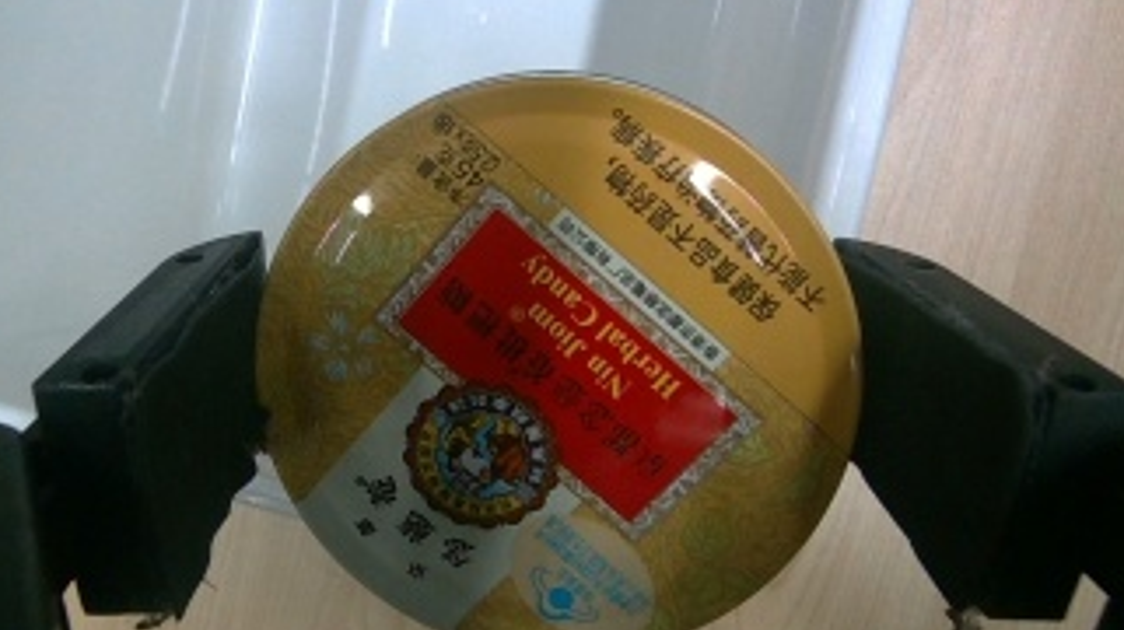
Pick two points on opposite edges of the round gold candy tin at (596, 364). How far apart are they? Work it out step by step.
Actual size ≈ 6.8 cm
Endpoints: (260, 364), (856, 364)
Size in the image = 856 - 260 = 596 px
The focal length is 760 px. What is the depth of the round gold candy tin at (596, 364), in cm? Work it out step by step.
Depth = focal length · actual size / size in the image = 760 · 6.8 / 596 = 8.7 cm
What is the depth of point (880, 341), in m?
0.085
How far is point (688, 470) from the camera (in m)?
0.085
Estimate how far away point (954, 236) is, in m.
0.226
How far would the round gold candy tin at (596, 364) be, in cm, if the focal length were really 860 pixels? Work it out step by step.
Depth = focal length · actual size / size in the image = 860 · 6.8 / 596 = 9.8 cm
